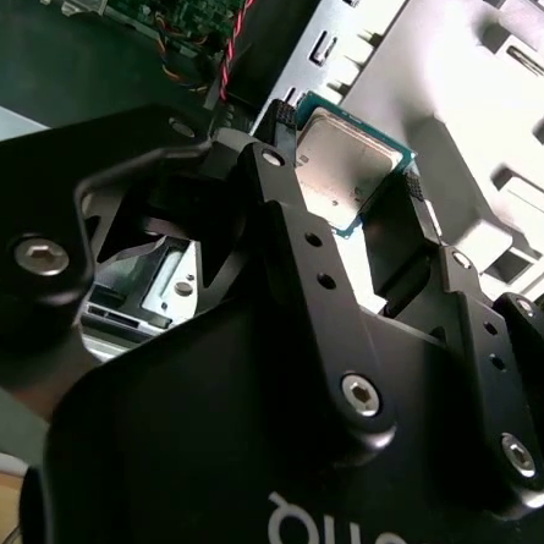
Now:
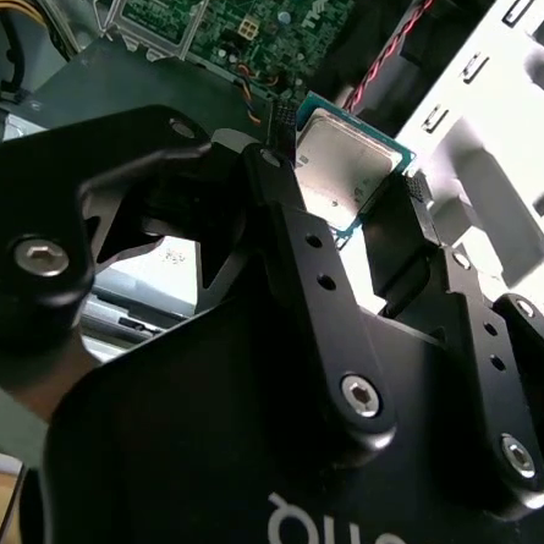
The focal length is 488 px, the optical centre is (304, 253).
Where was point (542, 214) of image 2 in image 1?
[499, 188]
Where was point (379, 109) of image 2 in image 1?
[270, 43]
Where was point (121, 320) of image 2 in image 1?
hidden
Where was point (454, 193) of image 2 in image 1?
hidden
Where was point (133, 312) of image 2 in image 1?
hidden
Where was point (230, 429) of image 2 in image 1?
on the gripper
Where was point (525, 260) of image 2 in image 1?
[460, 225]
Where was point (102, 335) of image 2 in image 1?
hidden
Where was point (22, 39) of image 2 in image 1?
out of view
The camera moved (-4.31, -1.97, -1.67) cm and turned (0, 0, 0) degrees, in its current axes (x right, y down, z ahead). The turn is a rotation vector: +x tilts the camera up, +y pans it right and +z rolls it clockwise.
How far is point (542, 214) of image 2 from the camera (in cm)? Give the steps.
Same point in image 1: (499, 188)
Lens distortion: small
Without the rotation = (499, 188) rotated by (0, 0, 0) degrees = (499, 188)
Shift in x = 499 - 542 = -43 px
Pixels from centre = 499 - 304 = 195 px
Depth = (focal length · move right - pixels from centre · move ahead) / shift = (488 · (-4.31) - 195 · (-1.67)) / (-43) = (-2103.28 - (-325.65)) / (-43) = -1777.63 / (-43) = 41.3 cm
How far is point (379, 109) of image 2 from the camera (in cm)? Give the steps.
Same point in image 1: (270, 43)
Lens distortion: small
Without the rotation = (270, 43) rotated by (0, 0, 0) degrees = (270, 43)
Shift in x = 270 - 379 = -109 px
Pixels from centre = 270 - 304 = -34 px
Depth = (focal length · move right - pixels from centre · move ahead) / shift = (488 · (-4.31) - (-34) · (-1.67)) / (-109) = (-2103.28 - 56.78) / (-109) = -2160.06 / (-109) = 19.8 cm
